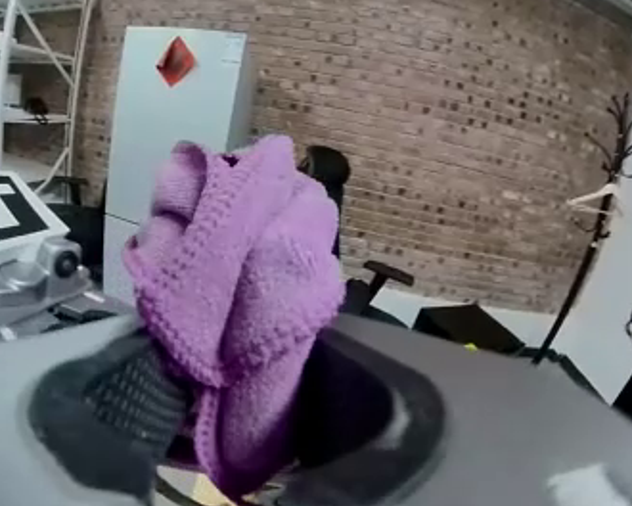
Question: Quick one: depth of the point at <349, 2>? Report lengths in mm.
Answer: 1206 millimeters

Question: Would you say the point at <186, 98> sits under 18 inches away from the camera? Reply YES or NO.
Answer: NO

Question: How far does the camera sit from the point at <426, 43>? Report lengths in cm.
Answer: 130.7 centimeters

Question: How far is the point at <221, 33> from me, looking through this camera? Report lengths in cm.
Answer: 78.9 centimeters

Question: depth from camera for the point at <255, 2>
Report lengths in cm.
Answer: 118.3 centimeters

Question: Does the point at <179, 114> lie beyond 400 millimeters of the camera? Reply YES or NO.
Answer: YES

